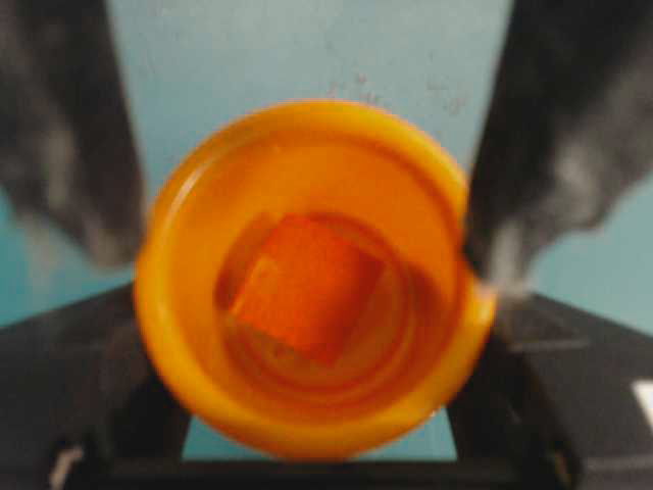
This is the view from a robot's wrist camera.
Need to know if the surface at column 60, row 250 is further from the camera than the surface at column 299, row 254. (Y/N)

Y

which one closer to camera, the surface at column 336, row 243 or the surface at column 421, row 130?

Looks like the surface at column 336, row 243.

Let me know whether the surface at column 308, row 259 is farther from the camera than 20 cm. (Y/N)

N

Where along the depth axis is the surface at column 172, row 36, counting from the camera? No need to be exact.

It's 24 cm away.

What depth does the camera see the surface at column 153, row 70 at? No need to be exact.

Close to 24 cm.

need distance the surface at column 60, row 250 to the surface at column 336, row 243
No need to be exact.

~14 cm

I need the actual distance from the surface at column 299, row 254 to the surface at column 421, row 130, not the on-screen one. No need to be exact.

The distance is about 12 cm.

